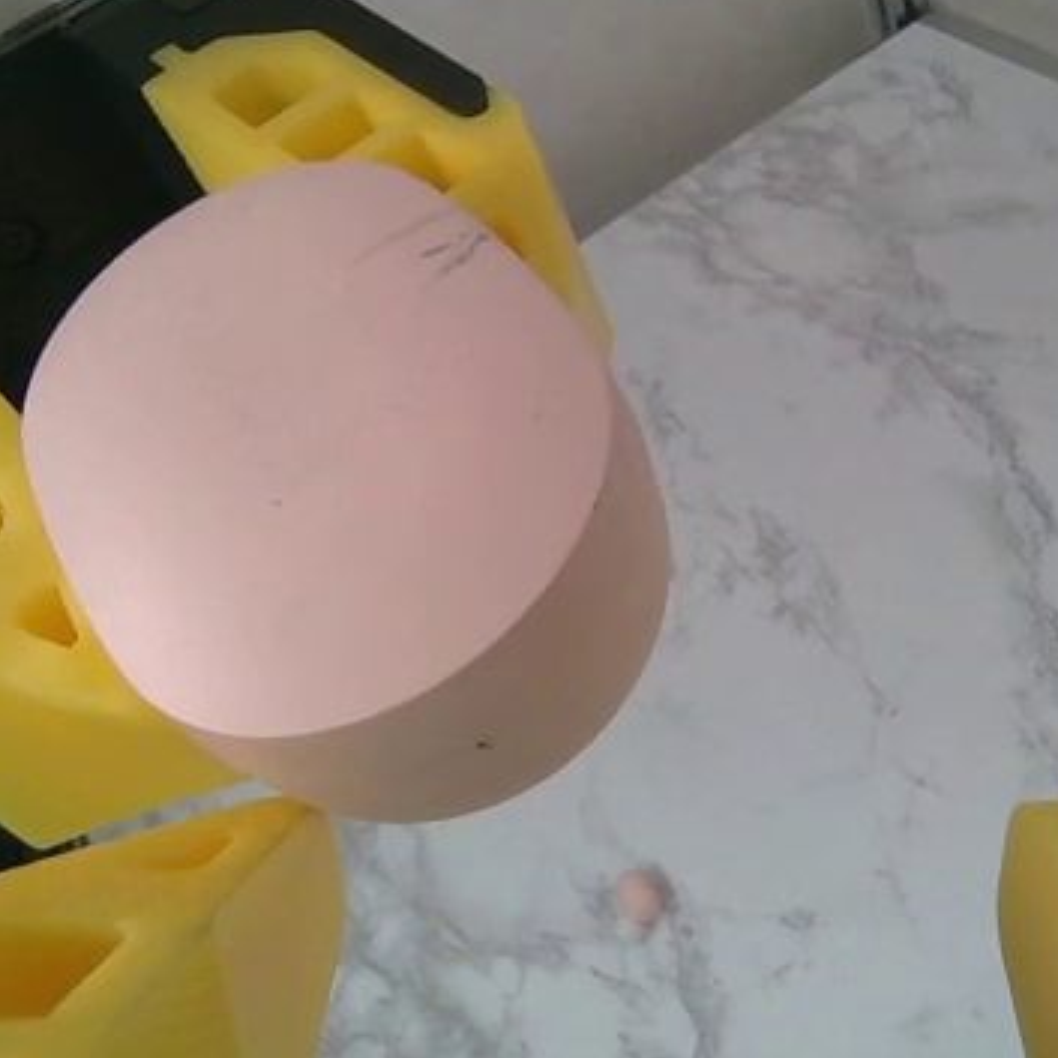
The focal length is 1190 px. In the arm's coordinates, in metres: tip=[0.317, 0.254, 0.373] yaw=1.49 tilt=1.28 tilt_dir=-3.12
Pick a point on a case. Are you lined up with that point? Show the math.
Case: at (352, 484)
Spot straight below the gripper: (670, 848)
Offset right in the image ≈ -0.011 m
Offset up in the image ≈ 0.012 m
Image right, in the arm's axes = (cos(yaw), sin(yaw)) = (cos(1.49), sin(1.49)) = (0.081, 0.997)
Image up, in the arm's axes = (-sin(yaw), cos(yaw)) = (-0.997, 0.081)
Move = offset right × image right + offset up × image up = -0.011 × (0.081, 0.997) + 0.012 × (-0.997, 0.081) = (-0.013, -0.010) m
New position = tip + move = (0.317, 0.254) + (-0.013, -0.010) = (0.304, 0.244) m
Distance to move = √((-0.013)² + (-0.010)²) = 0.016 m
Lined up (within 0.02 m)? 0.016 < 0.02, so yes
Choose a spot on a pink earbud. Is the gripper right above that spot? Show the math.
Pink earbud: at (645, 897)
Spot straight below the gripper: (670, 848)
Offset right in the image ≈ -0.130 m
Offset up in the image ≈ 0.161 m (measured in the arm's xy plane; from this camera angle, the point appears below the landing spot)
Image right, in the arm's axes = (cos(yaw), sin(yaw)) = (cos(1.49), sin(1.49)) = (0.081, 0.997)
Image up, in the arm's axes = (-sin(yaw), cos(yaw)) = (-0.997, 0.081)
Move = offset right × image right + offset up × image up = -0.130 × (0.081, 0.997) + 0.161 × (-0.997, 0.081) = (-0.171, -0.117) m
New position = tip + move = (0.317, 0.254) + (-0.171, -0.117) = (0.146, 0.137) m
Distance to move = √((-0.171)² + (-0.117)²) = 0.207 m
Lined up (within 0.02 m)? 0.207 ≥ 0.02, so no
